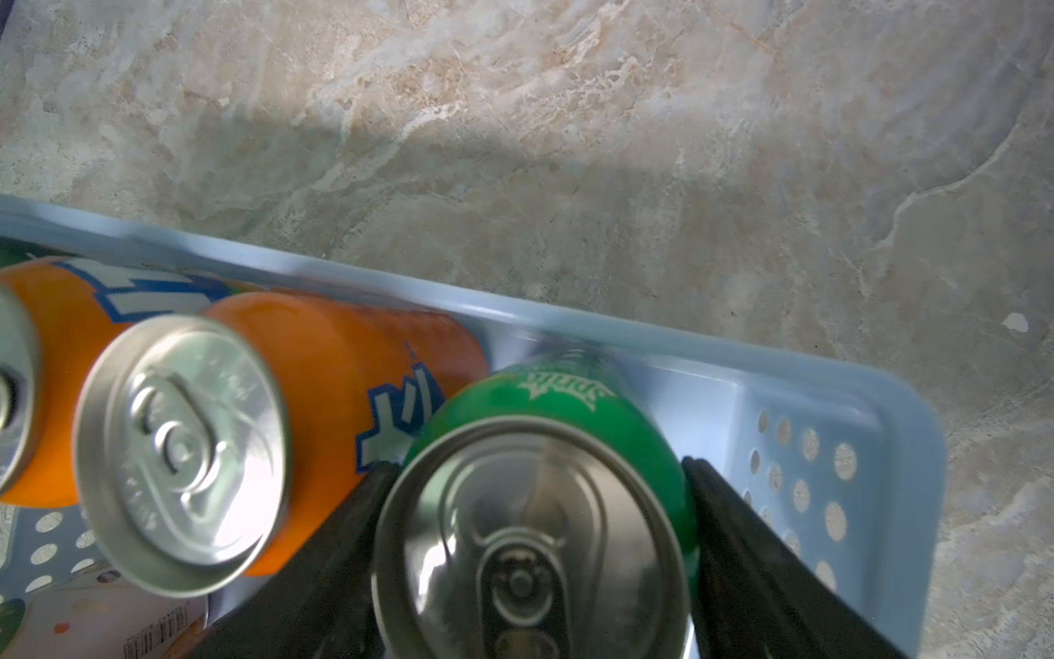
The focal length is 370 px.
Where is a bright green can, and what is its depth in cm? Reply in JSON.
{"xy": [492, 566], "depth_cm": 6.5}
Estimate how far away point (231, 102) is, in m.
0.223
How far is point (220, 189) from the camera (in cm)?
21.8
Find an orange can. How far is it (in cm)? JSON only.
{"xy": [96, 305], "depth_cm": 10.9}
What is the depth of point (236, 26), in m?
0.228
